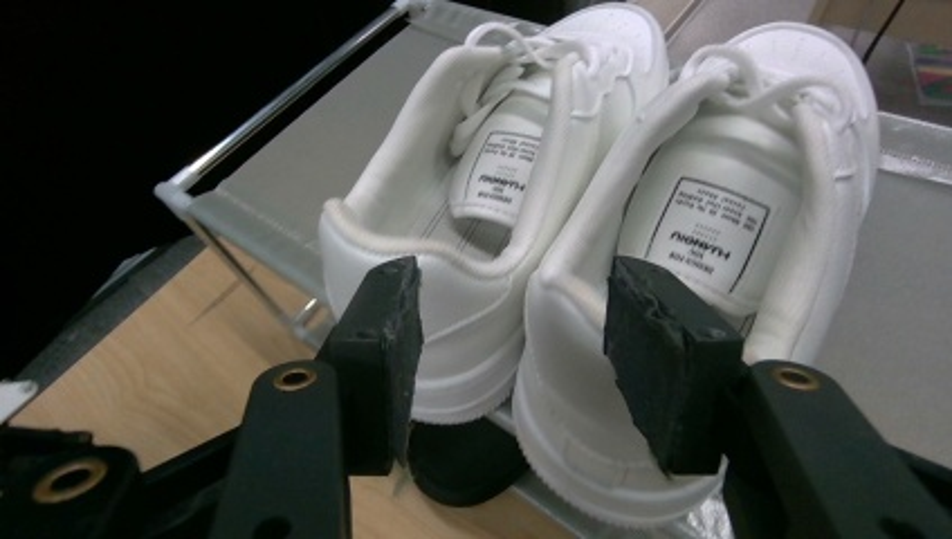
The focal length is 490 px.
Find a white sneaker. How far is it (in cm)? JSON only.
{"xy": [739, 212], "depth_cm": 17.7}
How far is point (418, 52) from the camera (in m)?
0.389
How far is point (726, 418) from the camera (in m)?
0.072
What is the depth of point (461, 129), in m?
0.234
